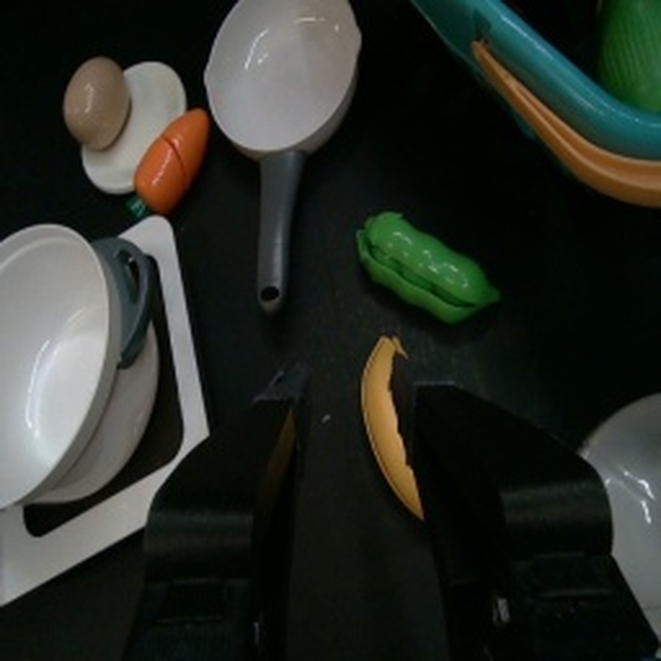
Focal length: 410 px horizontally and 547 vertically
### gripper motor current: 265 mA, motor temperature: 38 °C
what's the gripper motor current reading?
265 mA

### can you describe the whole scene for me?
a black gripper is reaching over a dark surface scattered with toy kitchen items. there's a white pan with a grey handle, a green pea pod, a carrot and an egg by a small white plate, and a yellow-orange curved piece by the gripper's right finger. a white pot sits on the left, and part of a teal and orange container shows at the top right.

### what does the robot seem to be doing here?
it looks like it's about to pick up the yellow-orange curved toy between its fingers.

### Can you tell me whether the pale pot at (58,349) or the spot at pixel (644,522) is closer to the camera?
spot at pixel (644,522)

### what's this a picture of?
a gripper's view of toy food and white cookware laid out on a dark surface.

